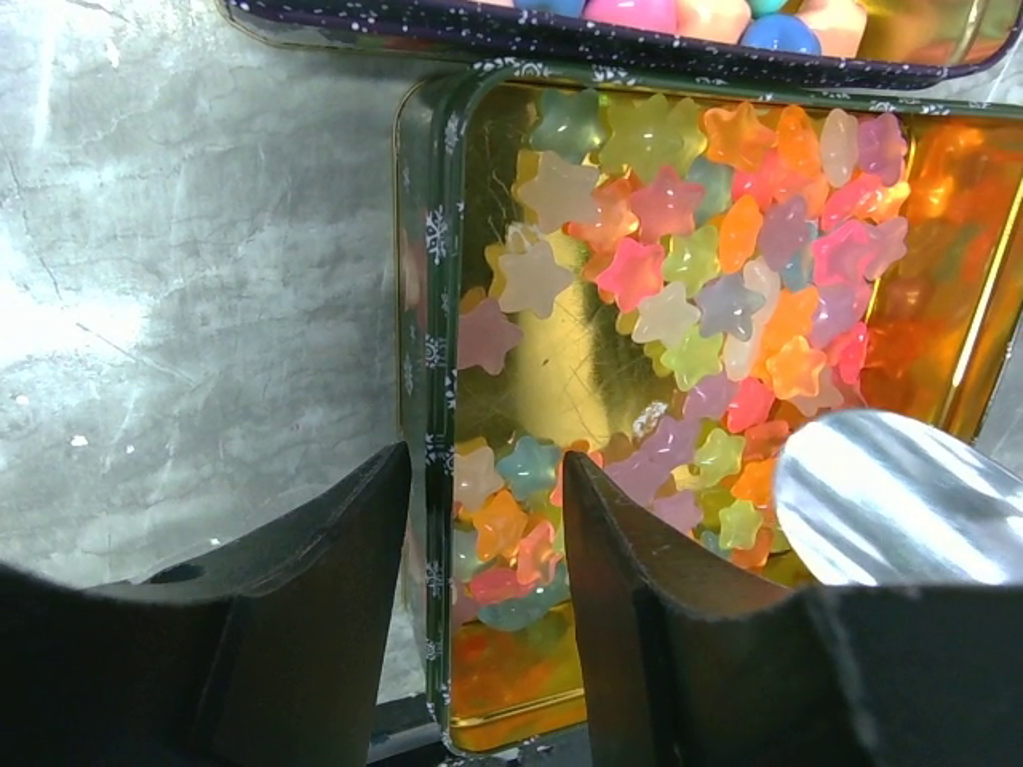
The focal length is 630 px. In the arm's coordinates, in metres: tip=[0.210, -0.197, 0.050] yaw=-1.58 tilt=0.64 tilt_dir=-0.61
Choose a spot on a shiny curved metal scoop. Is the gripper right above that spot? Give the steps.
Shiny curved metal scoop: at (886, 499)
Going straight down, the gripper lands at: (448, 416)
Gap right in the picture: about 0.111 m
Gap up in the picture: about -0.021 m
Picture right, in the arm's axes = (cos(yaw), sin(yaw)) = (cos(-1.58), sin(-1.58)) = (-0.009, -1.000)
Picture up, in the arm's axes = (-sin(yaw), cos(yaw)) = (1.000, -0.009)
Move = gap right * picture right + gap up * picture up = 0.111 * (-0.009, -1.000) + (-0.021) * (1.000, -0.009) = (-0.022, -0.111) m
Goal = tip + move = (0.210, -0.197) + (-0.022, -0.111) = (0.188, -0.308) m
Distance to move = sqrt((-0.022)^2 + (-0.111)^2) = 0.113 m
Lined up (within 0.02 m)? 0.113 >= 0.02, so no
